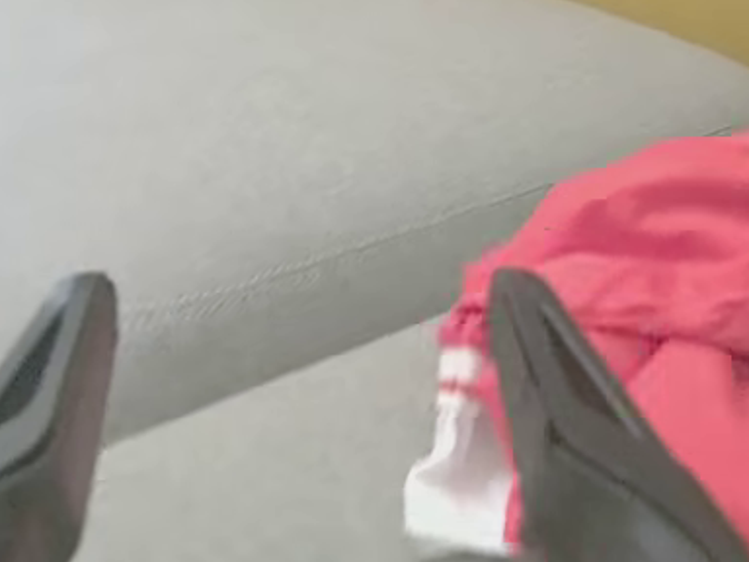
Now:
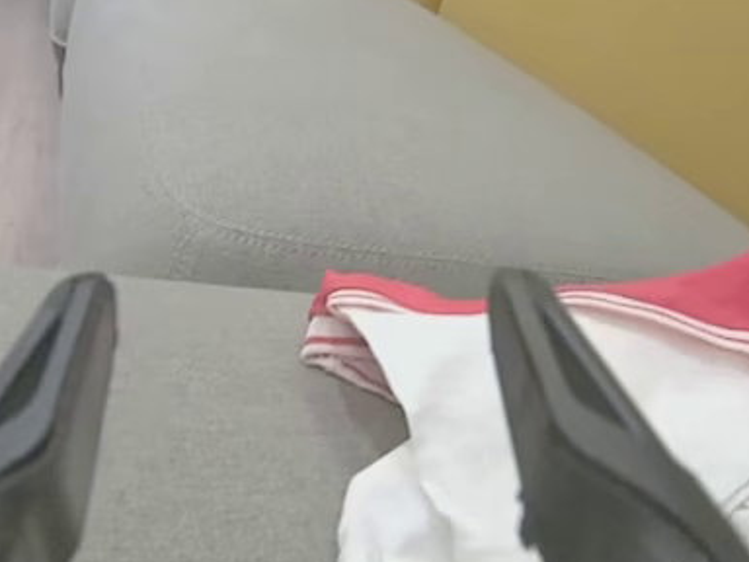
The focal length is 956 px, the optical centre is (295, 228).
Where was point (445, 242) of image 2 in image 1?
[388, 215]
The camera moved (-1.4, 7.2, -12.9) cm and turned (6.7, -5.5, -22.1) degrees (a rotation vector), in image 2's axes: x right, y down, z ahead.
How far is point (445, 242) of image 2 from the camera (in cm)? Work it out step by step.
Match in image 1: (388, 215)
Lens distortion: small
Without the rotation = (388, 215) rotated by (-6.7, 5.5, 22.1) degrees = (457, 380)
Parallax in y = 380 - 242 = 138 px
Pixels from centre = 380 - 228 = 152 px
Depth = (focal length * move down - pixels from centre * move ahead) / parallax = (956 * 7.2 - 152 * (-12.9)) / 138 = (6883.2 - (-1960.8)) / 138 = 8844 / 138 = 64.1 cm
